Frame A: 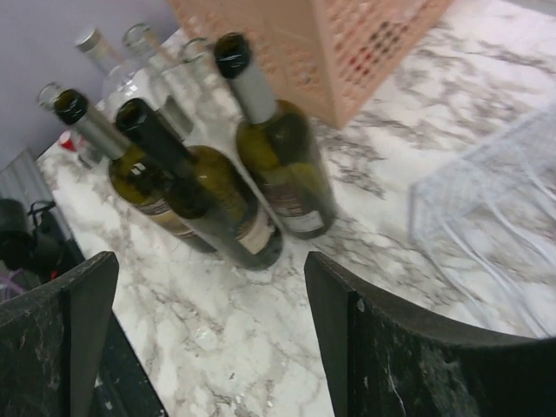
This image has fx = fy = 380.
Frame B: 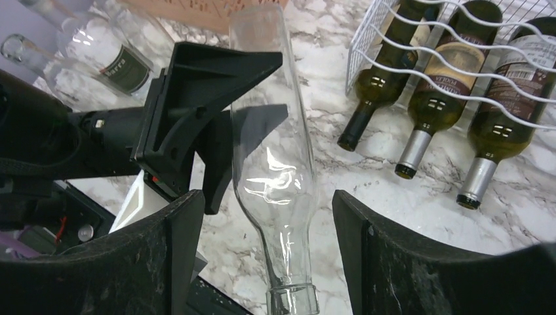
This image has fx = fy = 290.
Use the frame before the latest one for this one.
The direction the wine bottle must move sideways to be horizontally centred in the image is right.
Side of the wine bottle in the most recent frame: right.
